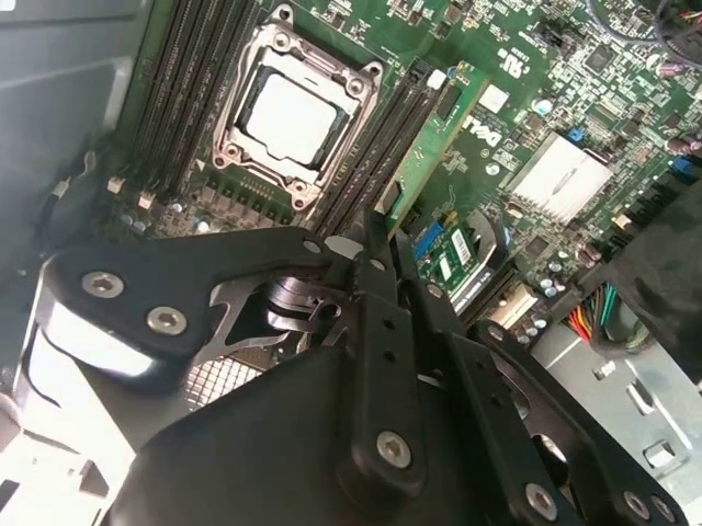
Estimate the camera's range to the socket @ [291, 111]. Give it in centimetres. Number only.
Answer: 24.9
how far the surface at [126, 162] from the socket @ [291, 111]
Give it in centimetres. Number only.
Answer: 11.3
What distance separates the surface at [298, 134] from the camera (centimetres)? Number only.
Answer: 25.5
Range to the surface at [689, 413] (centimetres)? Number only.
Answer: 21.6
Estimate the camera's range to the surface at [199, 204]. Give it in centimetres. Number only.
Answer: 28.8
